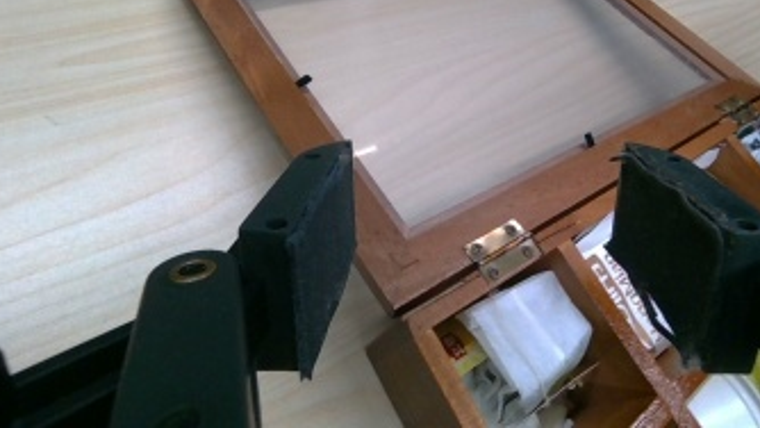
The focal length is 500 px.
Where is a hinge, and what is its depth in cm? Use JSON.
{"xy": [504, 249], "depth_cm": 16.6}
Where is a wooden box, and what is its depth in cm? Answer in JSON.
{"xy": [458, 46], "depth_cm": 28.4}
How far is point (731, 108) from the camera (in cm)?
26.1
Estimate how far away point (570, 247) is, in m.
0.18
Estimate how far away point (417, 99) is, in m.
0.25
